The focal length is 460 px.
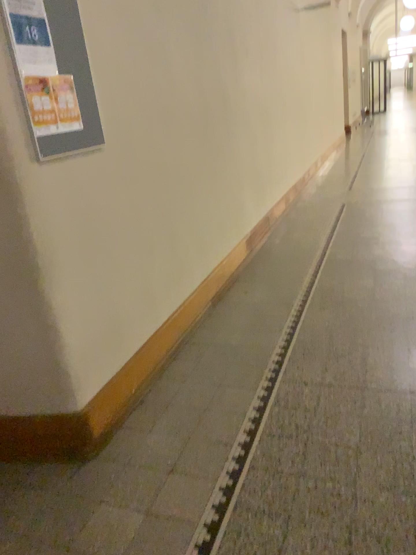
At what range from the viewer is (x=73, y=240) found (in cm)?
191

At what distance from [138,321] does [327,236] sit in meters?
2.82

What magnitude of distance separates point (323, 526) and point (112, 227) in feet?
4.88

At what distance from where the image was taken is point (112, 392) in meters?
2.12

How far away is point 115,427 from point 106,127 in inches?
54.6

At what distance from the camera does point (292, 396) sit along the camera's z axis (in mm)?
2240

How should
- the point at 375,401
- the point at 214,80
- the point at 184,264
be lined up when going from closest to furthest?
the point at 375,401 < the point at 184,264 < the point at 214,80

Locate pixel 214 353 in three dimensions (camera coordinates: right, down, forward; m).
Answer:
(0.04, 0.49, 2.74)

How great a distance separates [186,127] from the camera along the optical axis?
297 cm

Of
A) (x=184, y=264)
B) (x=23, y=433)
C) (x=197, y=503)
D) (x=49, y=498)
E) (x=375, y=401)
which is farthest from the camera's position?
(x=184, y=264)

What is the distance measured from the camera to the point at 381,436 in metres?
1.91

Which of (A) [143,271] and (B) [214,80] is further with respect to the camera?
(B) [214,80]

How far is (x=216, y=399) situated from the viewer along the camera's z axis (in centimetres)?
230

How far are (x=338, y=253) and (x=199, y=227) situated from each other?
1.55m

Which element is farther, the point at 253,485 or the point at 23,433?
the point at 23,433

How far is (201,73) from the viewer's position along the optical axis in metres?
3.18

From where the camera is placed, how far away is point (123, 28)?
2.21 metres

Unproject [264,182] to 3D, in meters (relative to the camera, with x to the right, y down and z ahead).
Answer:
(0.61, -0.95, 4.86)

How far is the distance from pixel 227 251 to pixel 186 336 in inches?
40.2

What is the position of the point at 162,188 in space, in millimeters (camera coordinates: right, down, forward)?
(-258, -479, 2656)

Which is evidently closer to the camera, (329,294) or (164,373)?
(164,373)

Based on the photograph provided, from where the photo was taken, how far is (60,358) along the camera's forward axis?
185 centimetres

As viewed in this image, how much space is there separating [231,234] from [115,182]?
71.2 inches
